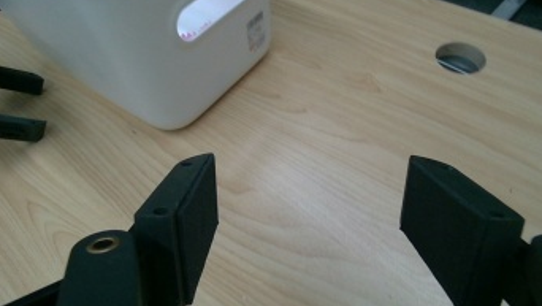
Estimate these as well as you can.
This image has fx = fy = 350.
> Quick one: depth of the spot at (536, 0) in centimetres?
140.4
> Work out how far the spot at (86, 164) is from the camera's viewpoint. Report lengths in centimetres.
32.0
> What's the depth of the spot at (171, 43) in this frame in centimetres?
25.6
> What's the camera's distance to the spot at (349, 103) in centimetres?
33.0
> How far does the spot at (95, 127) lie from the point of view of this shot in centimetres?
34.5
